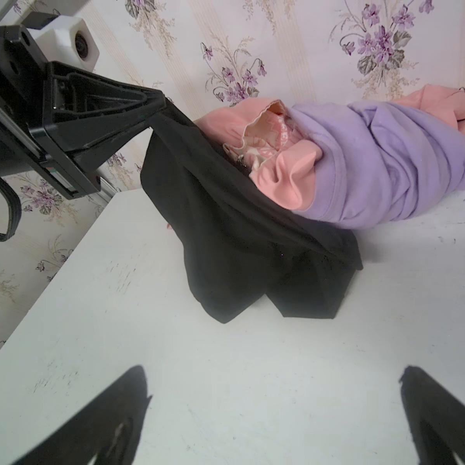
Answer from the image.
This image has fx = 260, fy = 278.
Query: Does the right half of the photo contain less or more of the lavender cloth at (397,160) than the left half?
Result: more
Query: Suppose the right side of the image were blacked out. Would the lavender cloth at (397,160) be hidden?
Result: yes
